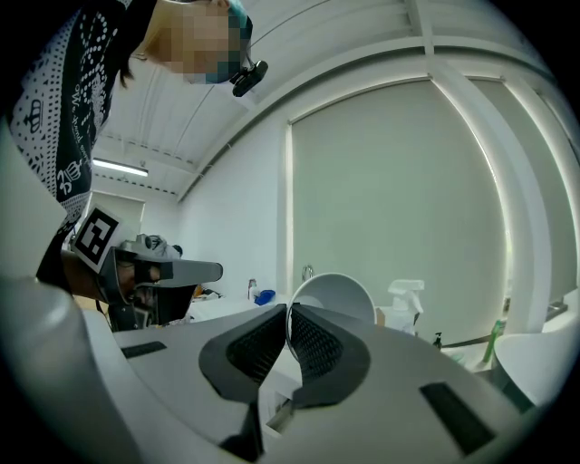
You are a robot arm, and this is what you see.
Estimate the distance between the camera and point 362,172. Give it in mm. Answer in a sentence.
Answer: It's 825 millimetres away.
What's the z-distance of point 223,210 from the camera? Give it in mm. Tell me briefly.
Answer: About 1497 millimetres from the camera.
Find the depth of point 278,268. Give it in mm. Tell me briefly.
Answer: 949 millimetres.
So how far is point 362,172 from point 246,144? Give it in mm. Tell me briefly.
Answer: roughly 1414 millimetres
how far between point 223,210 and point 267,148
Give it in mm. Tell me briefly.
Answer: approx 858 millimetres
